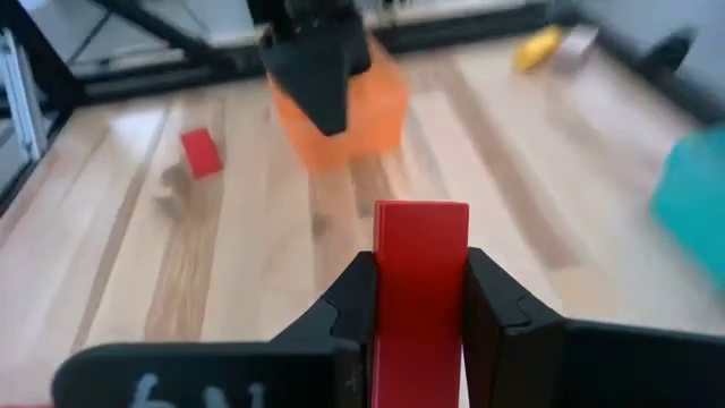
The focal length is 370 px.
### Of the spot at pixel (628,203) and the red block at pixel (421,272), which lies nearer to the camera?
The red block at pixel (421,272)

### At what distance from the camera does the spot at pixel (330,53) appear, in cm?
18.2cm

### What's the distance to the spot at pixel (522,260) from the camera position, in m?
0.289m

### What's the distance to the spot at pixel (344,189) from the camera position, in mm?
361mm

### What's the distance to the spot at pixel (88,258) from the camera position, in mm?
335mm

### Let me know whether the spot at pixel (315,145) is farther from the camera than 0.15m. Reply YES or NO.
YES

